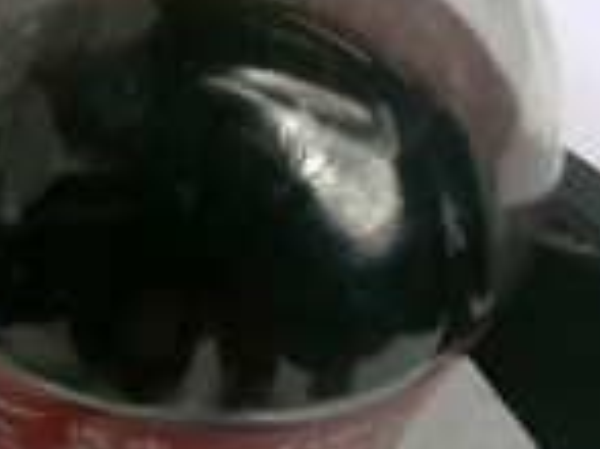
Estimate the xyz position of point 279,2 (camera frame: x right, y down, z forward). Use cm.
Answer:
(-0.1, -1.5, 6.1)

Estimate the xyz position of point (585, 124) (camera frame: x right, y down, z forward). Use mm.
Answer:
(65, -24, 228)

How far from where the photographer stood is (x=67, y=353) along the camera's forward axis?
66mm

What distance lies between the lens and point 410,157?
68 millimetres

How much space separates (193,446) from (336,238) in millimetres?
20

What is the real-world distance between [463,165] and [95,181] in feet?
0.093

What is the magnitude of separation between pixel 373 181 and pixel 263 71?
12 millimetres

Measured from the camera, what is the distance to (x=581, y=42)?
0.240 m

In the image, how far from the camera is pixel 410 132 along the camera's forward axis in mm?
68

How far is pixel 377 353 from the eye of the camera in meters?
0.071

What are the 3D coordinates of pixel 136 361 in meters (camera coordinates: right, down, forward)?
(-0.012, 0.010, 0.066)

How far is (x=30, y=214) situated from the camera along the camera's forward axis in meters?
0.063

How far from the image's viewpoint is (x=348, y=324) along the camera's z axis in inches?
2.72

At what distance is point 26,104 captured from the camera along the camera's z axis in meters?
0.061

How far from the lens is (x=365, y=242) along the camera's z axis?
2.66 inches

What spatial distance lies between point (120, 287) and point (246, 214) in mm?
11
